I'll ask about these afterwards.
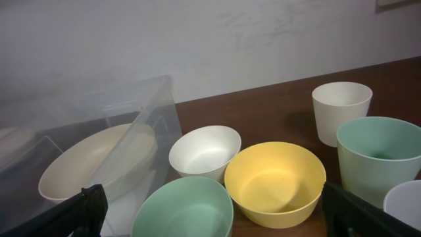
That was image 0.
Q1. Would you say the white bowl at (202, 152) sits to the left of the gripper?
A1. yes

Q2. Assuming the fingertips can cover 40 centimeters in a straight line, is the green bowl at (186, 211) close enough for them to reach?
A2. yes

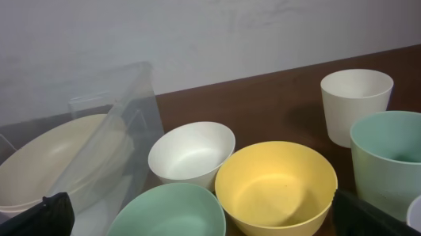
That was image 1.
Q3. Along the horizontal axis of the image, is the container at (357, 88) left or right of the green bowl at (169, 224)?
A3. right

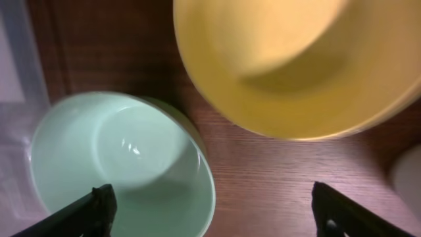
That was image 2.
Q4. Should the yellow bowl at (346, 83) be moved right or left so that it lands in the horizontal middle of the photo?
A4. left

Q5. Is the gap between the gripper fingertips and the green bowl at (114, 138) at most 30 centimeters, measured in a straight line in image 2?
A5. yes

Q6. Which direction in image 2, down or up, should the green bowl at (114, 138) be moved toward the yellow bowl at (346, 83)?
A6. up

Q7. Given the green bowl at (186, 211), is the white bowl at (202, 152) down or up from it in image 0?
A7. up

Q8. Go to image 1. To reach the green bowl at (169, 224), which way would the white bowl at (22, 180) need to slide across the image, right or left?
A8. right

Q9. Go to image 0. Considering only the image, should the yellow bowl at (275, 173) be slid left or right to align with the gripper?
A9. left

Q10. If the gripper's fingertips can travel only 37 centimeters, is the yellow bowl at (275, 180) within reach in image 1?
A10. yes

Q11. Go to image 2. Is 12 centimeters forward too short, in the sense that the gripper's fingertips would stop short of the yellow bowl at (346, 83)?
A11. no

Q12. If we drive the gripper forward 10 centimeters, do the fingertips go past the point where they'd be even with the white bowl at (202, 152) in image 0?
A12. no

